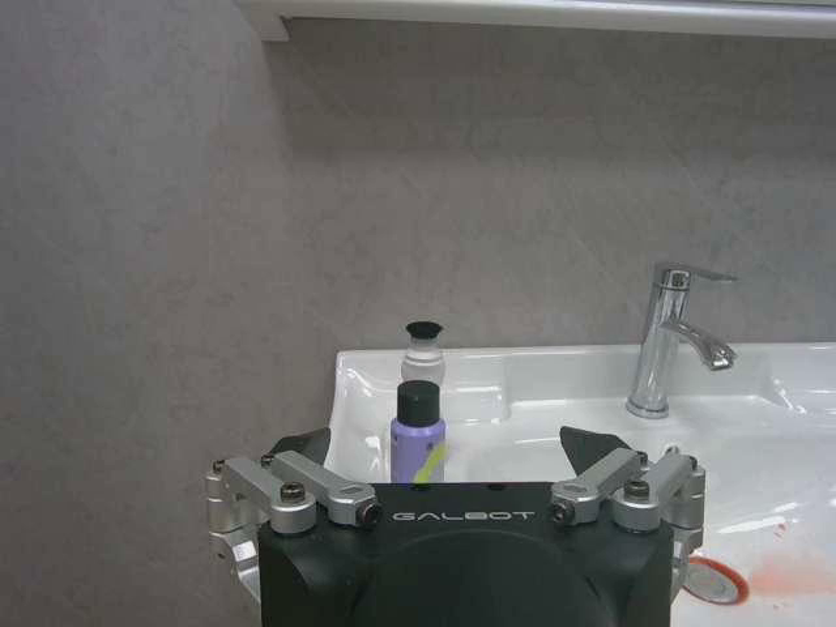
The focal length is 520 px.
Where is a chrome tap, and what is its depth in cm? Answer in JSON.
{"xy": [666, 327], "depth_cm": 60.2}
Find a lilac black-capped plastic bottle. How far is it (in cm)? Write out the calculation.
Position in the image: (419, 450)
Opposite edges: (391, 431), (444, 431)
Apparent span = 444 - 391 = 53 px
True span ≈ 4.3 cm
Depth = focal length × true span / apparent span = 520 × 4.3 / 53 = 42.2 cm
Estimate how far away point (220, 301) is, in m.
0.642
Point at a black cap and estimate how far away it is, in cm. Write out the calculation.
Position in the image: (416, 395)
Opposite edges: (418, 380), (418, 426)
Apparent span = 426 - 380 = 46 px
True span ≈ 3.7 cm
Depth = focal length × true span / apparent span = 520 × 3.7 / 46 = 41.8 cm
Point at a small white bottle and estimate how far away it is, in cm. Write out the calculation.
Position in the image: (422, 365)
Opposite edges: (407, 350), (442, 354)
Apparent span = √((442 - 407)² + (354 - 350)²) = 35 px
True span ≈ 3.4 cm
Depth = focal length × true span / apparent span = 520 × 3.4 / 35 = 50.5 cm
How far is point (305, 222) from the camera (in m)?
0.625
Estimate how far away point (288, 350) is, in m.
0.666
